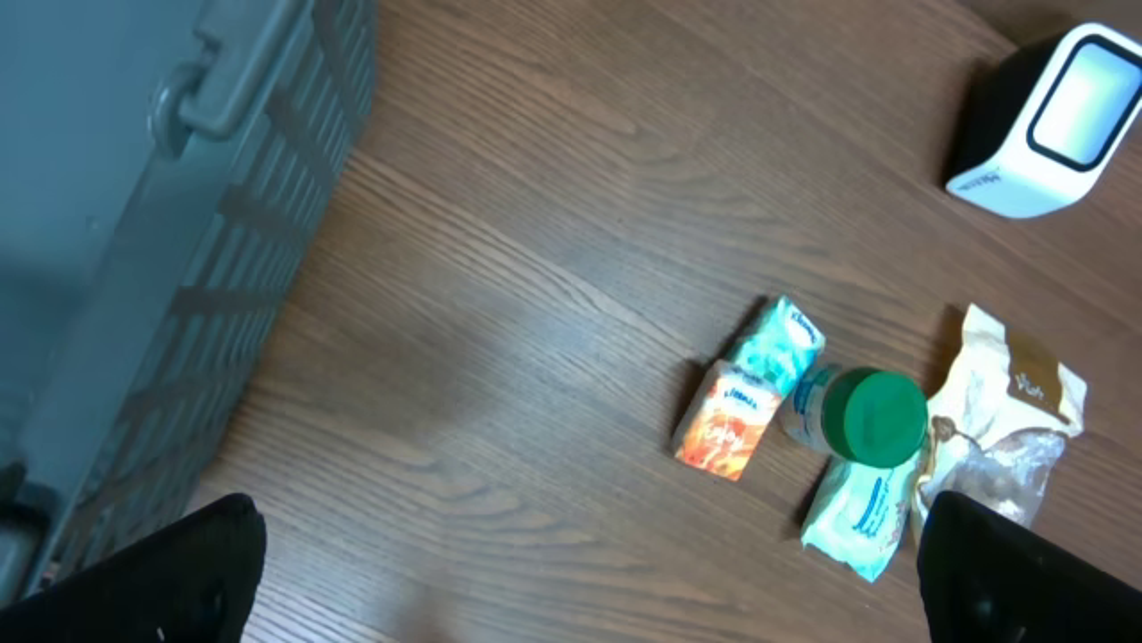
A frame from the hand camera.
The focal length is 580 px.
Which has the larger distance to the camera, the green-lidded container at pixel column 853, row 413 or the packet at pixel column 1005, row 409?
The packet is further.
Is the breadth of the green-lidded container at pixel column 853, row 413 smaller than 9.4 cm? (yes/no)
yes
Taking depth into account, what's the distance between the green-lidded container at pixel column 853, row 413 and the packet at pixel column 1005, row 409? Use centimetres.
About 18.4 cm apart.
